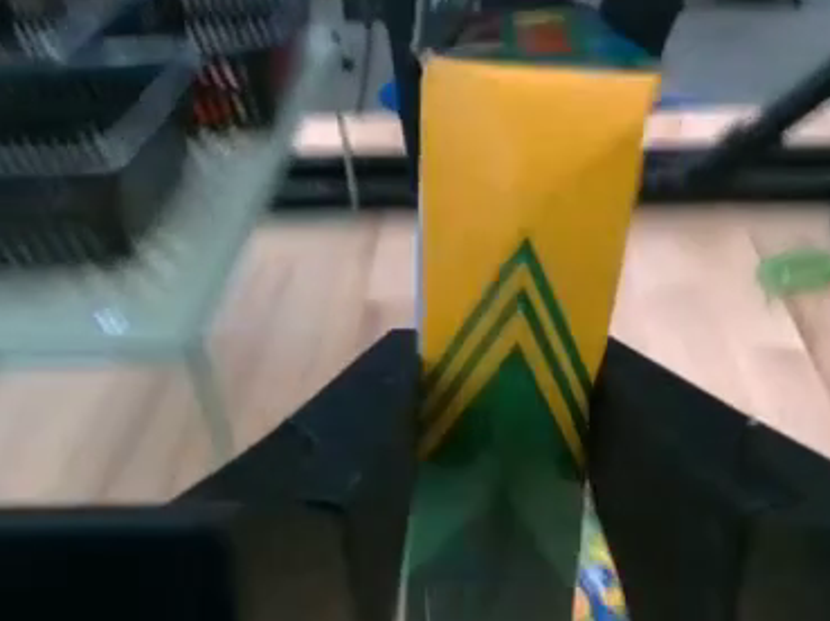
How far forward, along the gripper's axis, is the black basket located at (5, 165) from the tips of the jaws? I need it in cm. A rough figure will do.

Roughly 15 centimetres.

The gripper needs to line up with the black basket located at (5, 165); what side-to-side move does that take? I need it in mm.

158 millimetres to the left.

